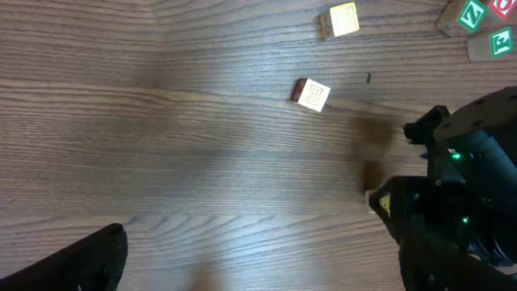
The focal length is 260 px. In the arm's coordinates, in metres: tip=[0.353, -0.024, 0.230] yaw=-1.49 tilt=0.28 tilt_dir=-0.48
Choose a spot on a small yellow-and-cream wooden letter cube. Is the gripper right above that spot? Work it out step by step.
Small yellow-and-cream wooden letter cube: at (340, 21)
Going straight down, the gripper lands at: (230, 130)
Offset right in the picture ≈ 0.119 m
Offset up in the picture ≈ 0.125 m
Picture right, in the arm's axes = (cos(yaw), sin(yaw)) = (cos(-1.49), sin(-1.49)) = (0.081, -0.997)
Picture up, in the arm's axes = (-sin(yaw), cos(yaw)) = (0.997, 0.081)
Move = offset right × picture right + offset up × picture up = 0.119 × (0.081, -0.997) + 0.125 × (0.997, 0.081) = (0.134, -0.109) m
Target = tip + move = (0.353, -0.024) + (0.134, -0.109) = (0.487, -0.133) m
Distance to move = √(0.134² + (-0.109)²) = 0.173 m
Lined up (within 0.02 m)? 0.173 ≥ 0.02, so no
